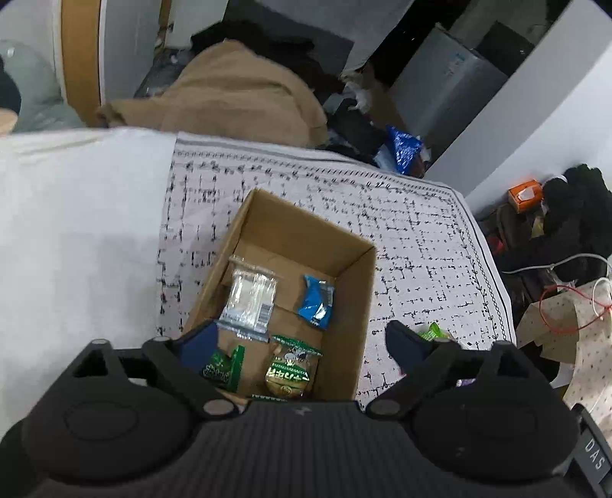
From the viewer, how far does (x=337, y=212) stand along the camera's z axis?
465mm

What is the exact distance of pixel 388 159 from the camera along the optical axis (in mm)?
1245

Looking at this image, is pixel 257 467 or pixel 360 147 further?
pixel 360 147

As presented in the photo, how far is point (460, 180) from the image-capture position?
0.97 meters

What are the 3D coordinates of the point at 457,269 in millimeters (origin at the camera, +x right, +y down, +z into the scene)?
(317, 28, 524)

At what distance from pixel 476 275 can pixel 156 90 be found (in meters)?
1.49

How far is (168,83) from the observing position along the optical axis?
114.8cm

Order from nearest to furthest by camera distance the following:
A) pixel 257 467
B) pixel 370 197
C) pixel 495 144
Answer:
pixel 257 467, pixel 370 197, pixel 495 144

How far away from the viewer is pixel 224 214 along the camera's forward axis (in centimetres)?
38.7

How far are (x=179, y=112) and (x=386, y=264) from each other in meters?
0.53

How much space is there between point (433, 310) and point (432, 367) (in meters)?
0.42

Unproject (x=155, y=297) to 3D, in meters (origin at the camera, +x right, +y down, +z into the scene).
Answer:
(-0.174, 0.048, 0.301)

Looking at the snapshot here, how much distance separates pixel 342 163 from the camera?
53.5cm

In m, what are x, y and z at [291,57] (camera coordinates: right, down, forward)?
(-0.061, -1.043, 1.236)

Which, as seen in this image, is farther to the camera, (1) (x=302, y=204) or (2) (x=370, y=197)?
(2) (x=370, y=197)

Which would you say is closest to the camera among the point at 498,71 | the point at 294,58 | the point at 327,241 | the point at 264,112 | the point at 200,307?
the point at 200,307

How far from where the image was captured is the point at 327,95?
1.28 m

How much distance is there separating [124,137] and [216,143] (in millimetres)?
167

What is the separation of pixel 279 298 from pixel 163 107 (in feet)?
1.69

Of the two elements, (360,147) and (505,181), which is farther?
(360,147)

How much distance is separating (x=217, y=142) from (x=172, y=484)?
0.49 meters

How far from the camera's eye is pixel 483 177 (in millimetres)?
863

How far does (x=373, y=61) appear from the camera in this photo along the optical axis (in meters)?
1.60
